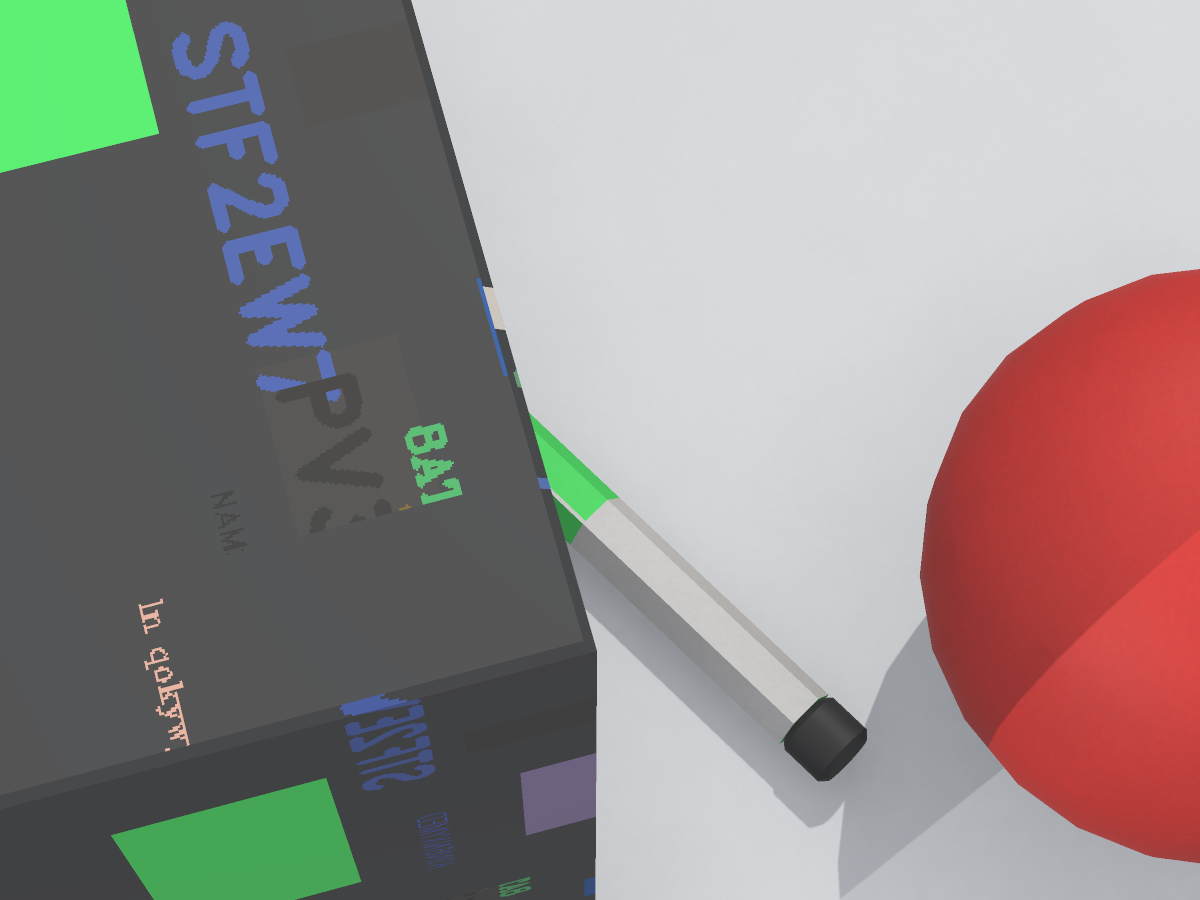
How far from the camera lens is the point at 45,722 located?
0.740 ft

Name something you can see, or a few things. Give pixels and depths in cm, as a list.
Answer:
- pencil (698,617): 46.2 cm

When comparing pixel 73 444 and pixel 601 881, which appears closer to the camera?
pixel 73 444

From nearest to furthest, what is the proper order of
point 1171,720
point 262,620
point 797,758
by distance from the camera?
point 262,620
point 1171,720
point 797,758

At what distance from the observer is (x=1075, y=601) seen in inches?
15.88

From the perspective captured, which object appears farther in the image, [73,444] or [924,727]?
[924,727]

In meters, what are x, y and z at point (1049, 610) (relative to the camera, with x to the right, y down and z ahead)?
(0.058, 0.021, 0.406)

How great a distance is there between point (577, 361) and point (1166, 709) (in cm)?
12.3

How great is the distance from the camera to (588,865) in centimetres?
29.8

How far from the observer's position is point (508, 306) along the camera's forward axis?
48.9 cm

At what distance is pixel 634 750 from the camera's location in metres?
0.47

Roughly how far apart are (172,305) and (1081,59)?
11.54 inches

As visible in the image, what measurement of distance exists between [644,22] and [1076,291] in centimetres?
8.2

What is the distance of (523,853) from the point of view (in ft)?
0.94

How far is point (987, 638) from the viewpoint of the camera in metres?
0.41

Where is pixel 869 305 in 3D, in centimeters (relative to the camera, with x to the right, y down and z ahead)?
(4.2, -2.3, 48.9)

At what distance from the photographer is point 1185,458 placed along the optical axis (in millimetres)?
401
